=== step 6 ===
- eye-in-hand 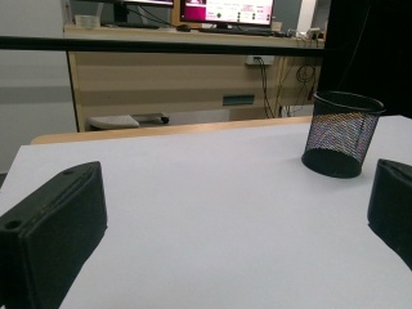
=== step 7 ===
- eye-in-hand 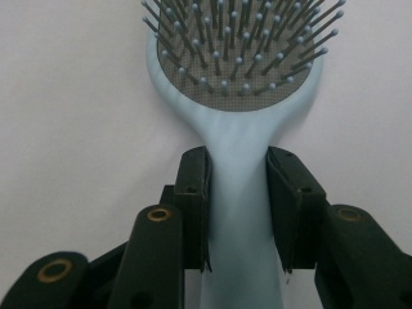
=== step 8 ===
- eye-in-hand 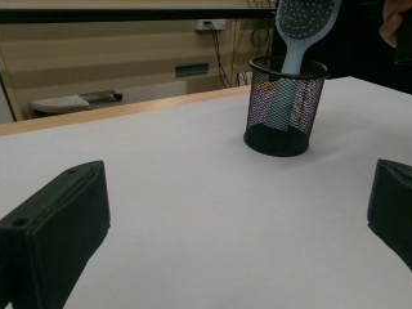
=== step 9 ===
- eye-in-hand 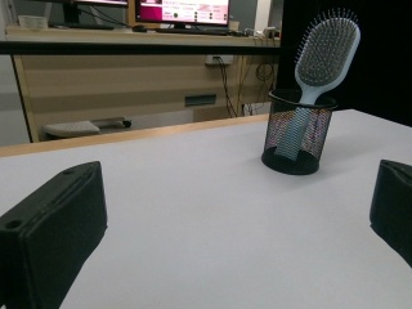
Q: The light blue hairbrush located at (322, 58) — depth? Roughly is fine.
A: That's 37cm.
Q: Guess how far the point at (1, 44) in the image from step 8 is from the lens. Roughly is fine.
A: 111cm, roughly.
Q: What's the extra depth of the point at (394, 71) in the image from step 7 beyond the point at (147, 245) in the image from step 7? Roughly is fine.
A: Around 7cm deeper.
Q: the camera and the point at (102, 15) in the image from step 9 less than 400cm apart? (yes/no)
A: Yes.
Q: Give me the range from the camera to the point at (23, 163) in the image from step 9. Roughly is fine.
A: About 36cm.
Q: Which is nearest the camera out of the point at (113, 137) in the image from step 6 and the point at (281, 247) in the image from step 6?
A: Should be the point at (281, 247) in the image from step 6.
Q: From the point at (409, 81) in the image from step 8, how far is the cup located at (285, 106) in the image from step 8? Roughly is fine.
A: Around 90cm, point to point.
